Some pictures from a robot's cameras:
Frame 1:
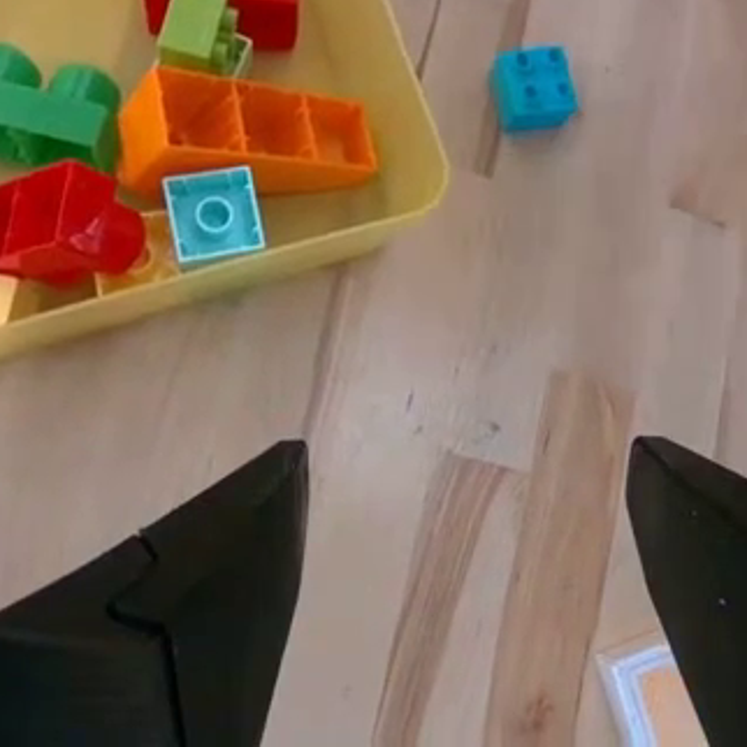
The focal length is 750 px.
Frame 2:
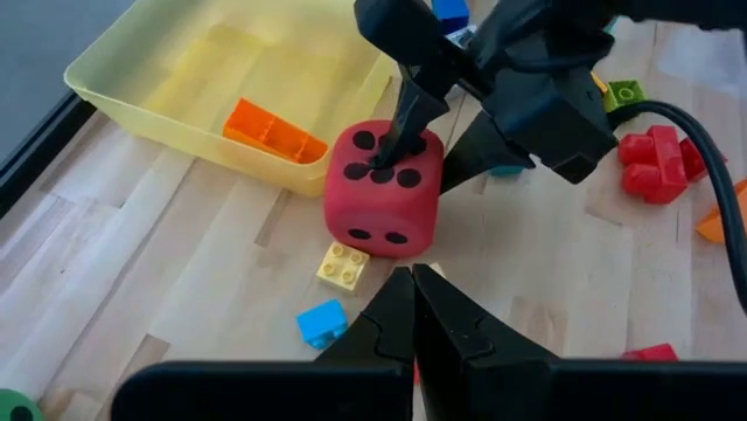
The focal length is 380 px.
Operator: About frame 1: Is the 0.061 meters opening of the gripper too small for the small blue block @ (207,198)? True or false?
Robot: false
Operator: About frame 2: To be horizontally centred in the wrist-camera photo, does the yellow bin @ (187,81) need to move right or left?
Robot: right
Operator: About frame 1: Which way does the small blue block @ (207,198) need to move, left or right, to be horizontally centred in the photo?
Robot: right
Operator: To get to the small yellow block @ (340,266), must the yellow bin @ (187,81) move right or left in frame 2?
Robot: right
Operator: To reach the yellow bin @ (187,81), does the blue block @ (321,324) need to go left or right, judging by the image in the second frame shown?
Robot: left
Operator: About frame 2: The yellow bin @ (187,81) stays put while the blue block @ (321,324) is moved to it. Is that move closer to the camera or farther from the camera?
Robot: farther
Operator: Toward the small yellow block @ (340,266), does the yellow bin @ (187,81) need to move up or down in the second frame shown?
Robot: down
